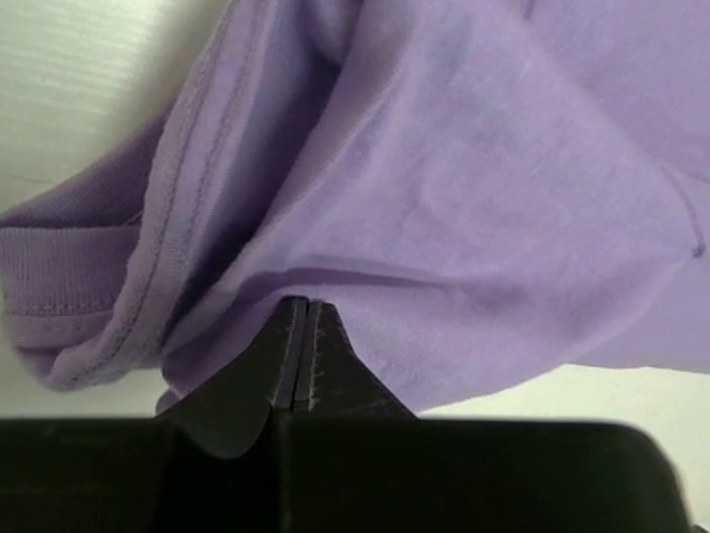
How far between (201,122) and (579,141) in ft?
0.398

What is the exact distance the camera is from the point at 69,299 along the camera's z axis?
5.36 inches

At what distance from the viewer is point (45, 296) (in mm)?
134

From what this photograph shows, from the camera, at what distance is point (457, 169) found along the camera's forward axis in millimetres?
179

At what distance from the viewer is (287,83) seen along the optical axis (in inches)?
5.49

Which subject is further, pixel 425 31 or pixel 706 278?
pixel 706 278

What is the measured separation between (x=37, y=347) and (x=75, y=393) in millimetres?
39

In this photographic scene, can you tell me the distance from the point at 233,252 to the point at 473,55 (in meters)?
0.075

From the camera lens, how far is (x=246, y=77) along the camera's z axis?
11.9 cm

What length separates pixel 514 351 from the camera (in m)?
0.225

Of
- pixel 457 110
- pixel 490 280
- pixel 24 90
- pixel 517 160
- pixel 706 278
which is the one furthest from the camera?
pixel 706 278

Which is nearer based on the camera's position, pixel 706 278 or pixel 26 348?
pixel 26 348

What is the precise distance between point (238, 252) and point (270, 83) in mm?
41

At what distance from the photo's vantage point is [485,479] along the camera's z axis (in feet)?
0.107

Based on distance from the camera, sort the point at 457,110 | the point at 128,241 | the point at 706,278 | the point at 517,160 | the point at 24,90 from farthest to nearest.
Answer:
the point at 706,278
the point at 517,160
the point at 457,110
the point at 128,241
the point at 24,90

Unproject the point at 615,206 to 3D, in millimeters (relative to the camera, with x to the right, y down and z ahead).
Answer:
(90, -21, 220)

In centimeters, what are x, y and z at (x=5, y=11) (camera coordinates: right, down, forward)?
(-6.6, -4.8, 11.3)

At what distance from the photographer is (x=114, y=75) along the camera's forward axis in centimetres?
12.8

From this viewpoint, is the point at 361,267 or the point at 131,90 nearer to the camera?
the point at 131,90

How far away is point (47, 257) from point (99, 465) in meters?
0.116

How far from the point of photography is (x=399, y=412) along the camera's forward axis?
0.084m

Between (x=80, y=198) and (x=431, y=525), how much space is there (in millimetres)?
127

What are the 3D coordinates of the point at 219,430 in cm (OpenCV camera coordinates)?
(-1.6, 1.9, 7.5)
